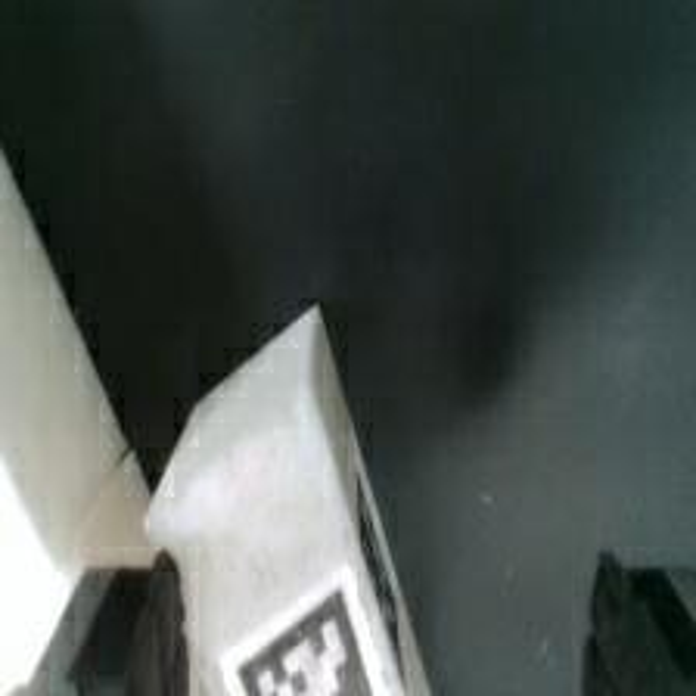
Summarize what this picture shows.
A white angled block with a black-and-white tag sits between two dark gripper fingers over a dark surface, with another white piece at the left edge.
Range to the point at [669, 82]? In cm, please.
10.0 cm
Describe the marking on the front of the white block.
It has a square black-and-white pixelated tag, partly cut off by the bottom of the photo.
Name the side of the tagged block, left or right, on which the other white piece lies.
Left
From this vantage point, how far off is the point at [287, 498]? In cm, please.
7.8 cm
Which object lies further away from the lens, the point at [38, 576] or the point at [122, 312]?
The point at [122, 312]
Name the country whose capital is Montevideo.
Uruguay
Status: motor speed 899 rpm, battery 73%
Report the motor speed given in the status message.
The motor speed is 899 rpm.
